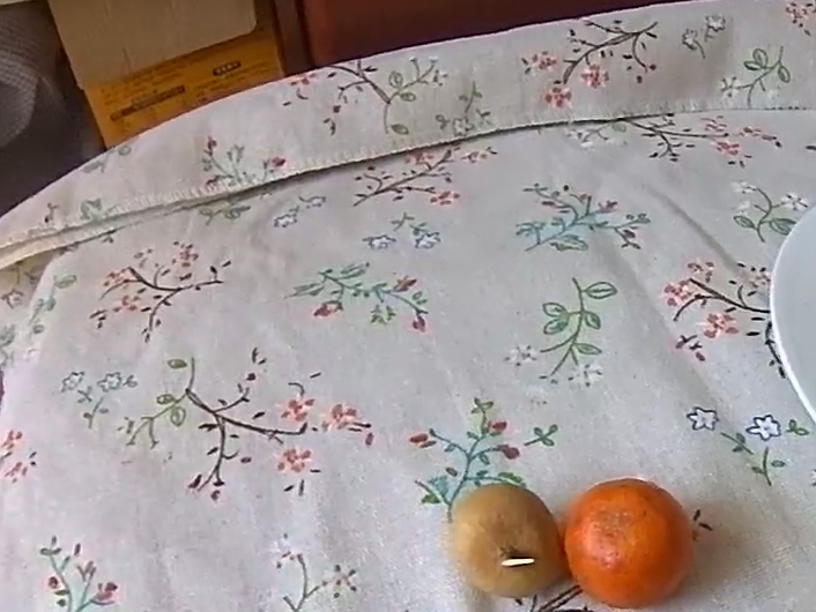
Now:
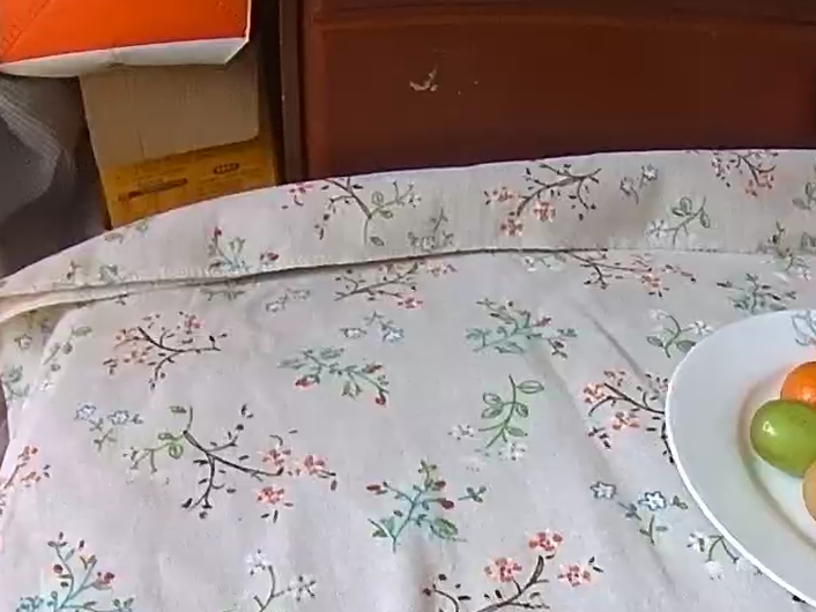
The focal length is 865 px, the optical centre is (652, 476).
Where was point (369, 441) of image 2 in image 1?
[408, 378]
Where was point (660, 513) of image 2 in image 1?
[775, 443]
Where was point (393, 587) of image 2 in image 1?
[452, 570]
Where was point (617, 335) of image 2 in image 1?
[698, 217]
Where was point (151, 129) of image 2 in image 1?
[135, 39]
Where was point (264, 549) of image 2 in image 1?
[290, 532]
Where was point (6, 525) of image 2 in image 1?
out of view
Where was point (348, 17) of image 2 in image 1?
out of view
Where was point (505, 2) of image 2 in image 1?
out of view
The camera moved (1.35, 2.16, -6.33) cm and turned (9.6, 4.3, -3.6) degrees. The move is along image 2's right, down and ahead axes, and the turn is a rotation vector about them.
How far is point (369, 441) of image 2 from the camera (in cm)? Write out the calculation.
Same point in image 1: (408, 378)
Lens distortion: too large to triangulate
Depth by eye ≈ 32.8 cm
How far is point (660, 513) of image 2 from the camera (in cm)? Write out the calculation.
Same point in image 1: (775, 443)
Lens distortion: small
With the camera's turn undone = (775, 443) rotated by (-9.6, -4.3, 3.6) degrees = (707, 594)
Disparity in y = 594 − 513 = 81 px
Pixels from centre = 594 − 476 = 118 px
Depth = (focal length × move down − pixels from centre × move ahead) / disparity = (865 × 2.16 − 118 × (-6.33)) / 81 = (1868.4 − (-746.94)) / 81 = 2615.34 / 81 = 32.3 cm
